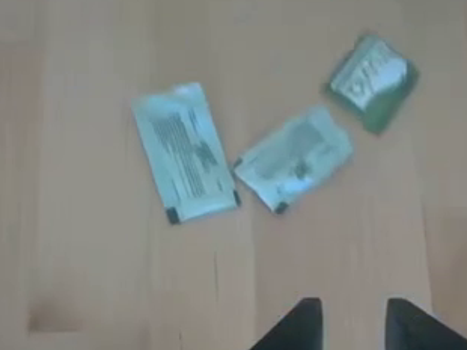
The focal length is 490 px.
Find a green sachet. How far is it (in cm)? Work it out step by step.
Location: (371, 83)
Opposite edges: (344, 60), (401, 105)
Size in pixels = √((401 − 344)² + (105 − 60)²) = 73 px
Physical size ≈ 4.0 cm
Distance from the camera = focal length × physical size / size in pixels = 490 × 4.0 / 73 = 26.8 cm
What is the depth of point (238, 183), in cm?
23.7
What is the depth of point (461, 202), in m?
0.276
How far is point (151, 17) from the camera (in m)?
0.242
